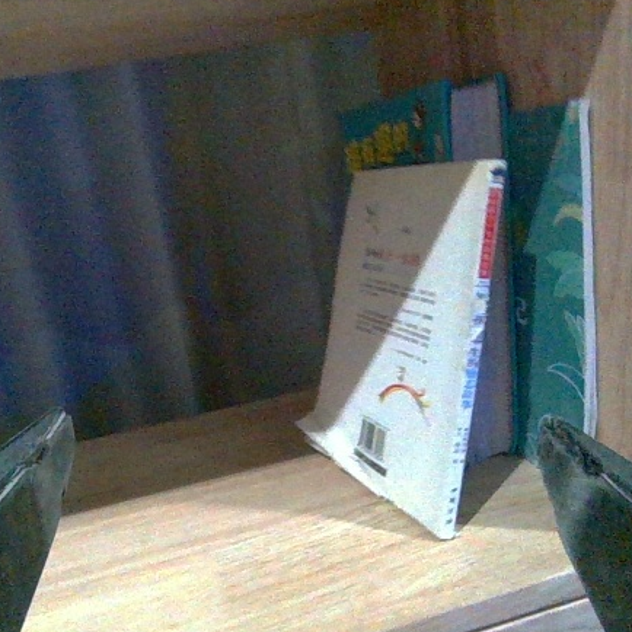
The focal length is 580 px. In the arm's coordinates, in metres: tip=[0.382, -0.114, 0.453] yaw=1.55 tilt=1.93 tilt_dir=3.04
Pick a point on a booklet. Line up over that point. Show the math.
Booklet: pixel (412, 334)
Spot straight below the gripper: below the picture
Offset right in the picture ≈ 0.083 m
Offset up in the picture ≈ 0.239 m
Picture right, in the arm's axes = (cos(yaw), sin(yaw)) = (cos(1.55), sin(1.55)) = (0.021, 1.000)
Picture up, in the arm's axes = (-sin(yaw), cos(yaw)) = (-1.000, 0.021)
Move = offset right × picture right + offset up × picture up = 0.083 × (0.021, 1.000) + 0.239 × (-1.000, 0.021) = (-0.237, 0.088) m
Goal = tip + move = (0.382, -0.114) + (-0.237, 0.088) = (0.145, -0.026) m
Length of the move = √((-0.237)² + 0.088²) = 0.253 m
Already lined up (within 0.02 m)? 0.253 ≥ 0.02, so no
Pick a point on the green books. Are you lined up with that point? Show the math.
Green books: pixel (551, 306)
Spot straight below the gripper: below the picture
Offset right in the picture ≈ 0.160 m
Offset up in the picture ≈ 0.226 m
Picture right, in the arm's axes = (cos(yaw), sin(yaw)) = (cos(1.55), sin(1.55)) = (0.021, 1.000)
Picture up, in the arm's axes = (-sin(yaw), cos(yaw)) = (-1.000, 0.021)
Move = offset right × picture right + offset up × picture up = 0.160 × (0.021, 1.000) + 0.226 × (-1.000, 0.021) = (-0.223, 0.165) m
Goal = tip + move = (0.382, -0.114) + (-0.223, 0.165) = (0.159, 0.051) m
Length of the move = √((-0.223)² + 0.165²) = 0.277 m
Lined up (within 0.02 m)? 0.277 ≥ 0.02, so no
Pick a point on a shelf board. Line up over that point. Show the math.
Shelf board: pixel (224, 552)
Spot straight below the gripper: below the picture
Offset right in the picture ≈ -0.049 m
Offset up in the picture ≈ 0.223 m
Picture right, in the arm's axes = (cos(yaw), sin(yaw)) = (cos(1.55), sin(1.55)) = (0.021, 1.000)
Picture up, in the arm's axes = (-sin(yaw), cos(yaw)) = (-1.000, 0.021)
Move = offset right × picture right + offset up × picture up = -0.049 × (0.021, 1.000) + 0.223 × (-1.000, 0.021) = (-0.224, -0.044) m
Goal = tip + move = (0.382, -0.114) + (-0.224, -0.044) = (0.158, -0.158) m
Length of the move = √((-0.224)² + (-0.044)²) = 0.228 m
Already lined up (within 0.02 m)? 0.228 ≥ 0.02, so no
